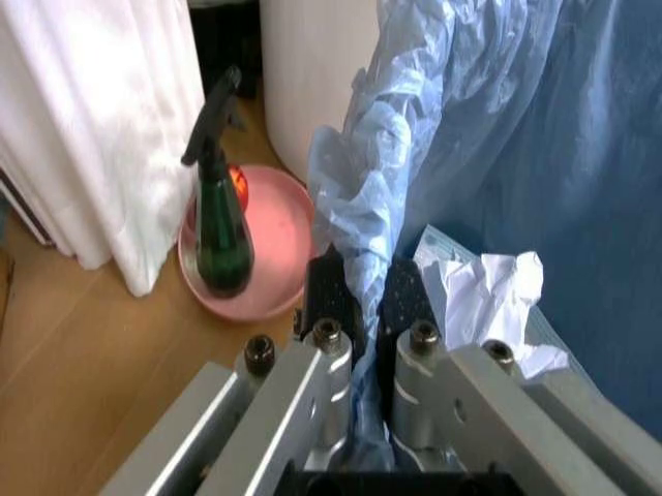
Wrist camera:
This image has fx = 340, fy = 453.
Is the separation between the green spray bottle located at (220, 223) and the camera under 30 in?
yes

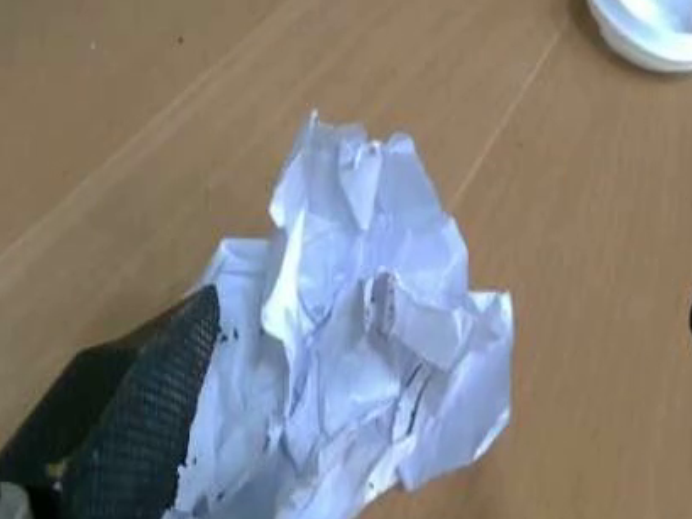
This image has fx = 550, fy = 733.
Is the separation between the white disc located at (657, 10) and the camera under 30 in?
yes

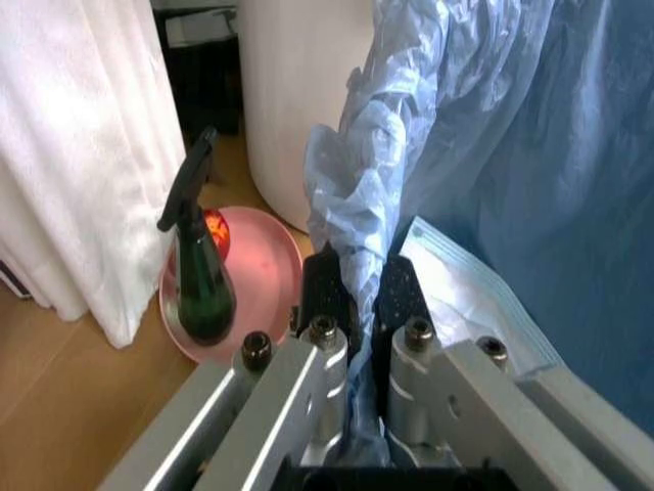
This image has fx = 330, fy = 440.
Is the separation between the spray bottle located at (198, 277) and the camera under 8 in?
no

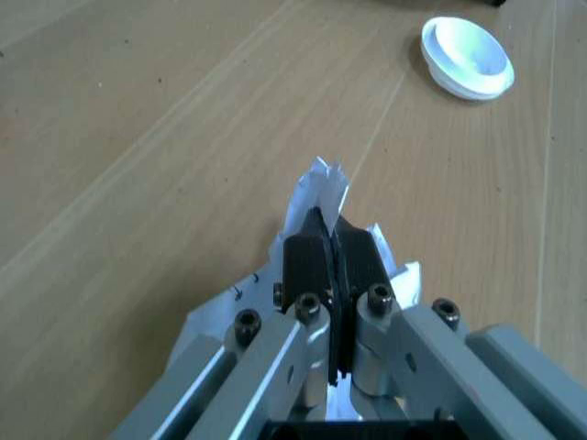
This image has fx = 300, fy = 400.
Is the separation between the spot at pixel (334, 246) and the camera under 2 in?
no

